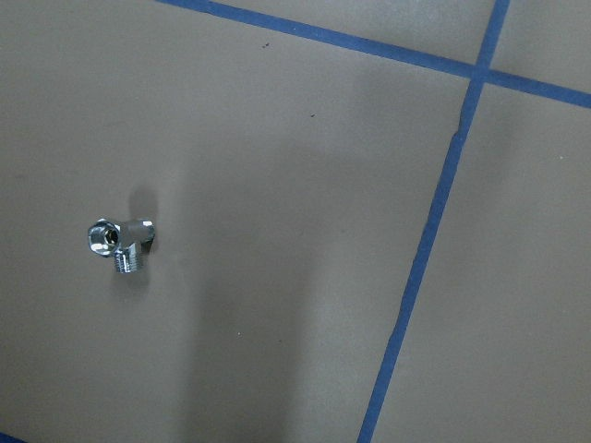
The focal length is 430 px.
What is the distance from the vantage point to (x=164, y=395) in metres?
0.351

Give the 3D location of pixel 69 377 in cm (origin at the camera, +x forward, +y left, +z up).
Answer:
(36.0, 19.2, -13.3)

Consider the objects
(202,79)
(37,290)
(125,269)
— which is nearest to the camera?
(125,269)

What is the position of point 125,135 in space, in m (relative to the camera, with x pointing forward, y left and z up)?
(0.345, 0.138, 0.069)

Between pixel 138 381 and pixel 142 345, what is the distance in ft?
0.101

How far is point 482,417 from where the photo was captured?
32.2cm

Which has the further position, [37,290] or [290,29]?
[37,290]

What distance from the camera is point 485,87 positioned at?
311 millimetres

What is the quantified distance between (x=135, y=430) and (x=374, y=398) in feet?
0.656

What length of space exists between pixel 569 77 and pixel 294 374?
11.83 inches

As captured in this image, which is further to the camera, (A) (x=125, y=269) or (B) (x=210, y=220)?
(B) (x=210, y=220)

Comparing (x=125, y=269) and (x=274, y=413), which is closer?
(x=125, y=269)

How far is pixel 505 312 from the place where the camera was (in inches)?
12.48

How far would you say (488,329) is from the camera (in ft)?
1.046

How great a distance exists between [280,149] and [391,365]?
0.187m

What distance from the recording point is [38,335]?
1.187 feet

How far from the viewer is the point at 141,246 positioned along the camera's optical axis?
34.8cm

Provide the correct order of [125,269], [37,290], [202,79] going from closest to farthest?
1. [125,269]
2. [202,79]
3. [37,290]

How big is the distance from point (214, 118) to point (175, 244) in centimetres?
10.5

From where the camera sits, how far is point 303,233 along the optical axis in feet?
1.088

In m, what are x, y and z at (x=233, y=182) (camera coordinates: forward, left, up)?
(0.336, 0.050, 0.030)

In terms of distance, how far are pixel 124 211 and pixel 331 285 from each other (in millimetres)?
178

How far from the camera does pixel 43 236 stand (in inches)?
14.06
